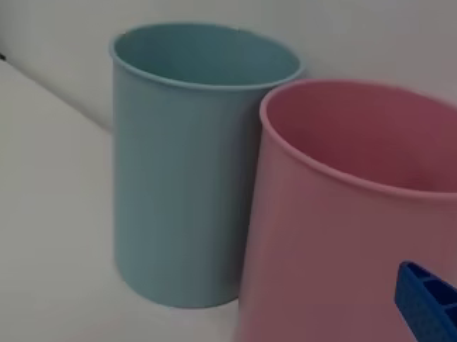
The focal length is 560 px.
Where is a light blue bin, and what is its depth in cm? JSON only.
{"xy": [195, 159], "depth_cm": 42.8}
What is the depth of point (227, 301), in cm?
51.2
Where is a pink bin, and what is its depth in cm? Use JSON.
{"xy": [378, 265], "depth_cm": 32.0}
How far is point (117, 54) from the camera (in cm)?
47.3
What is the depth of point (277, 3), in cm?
52.4
